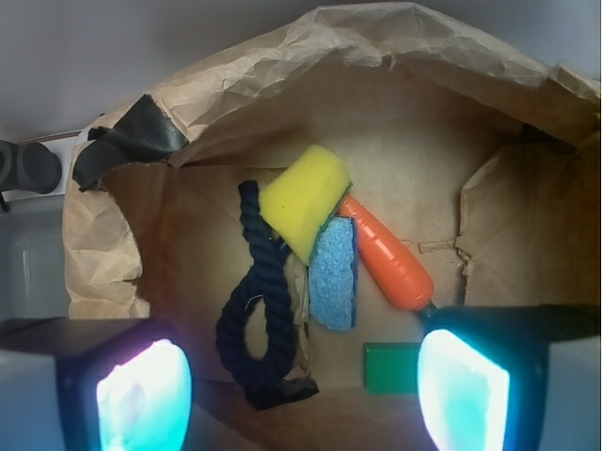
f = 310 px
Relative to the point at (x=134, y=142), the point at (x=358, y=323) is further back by 0.105 meters.
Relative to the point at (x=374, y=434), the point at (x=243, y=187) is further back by 0.038 meters.
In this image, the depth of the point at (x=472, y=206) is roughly 0.198 meters.
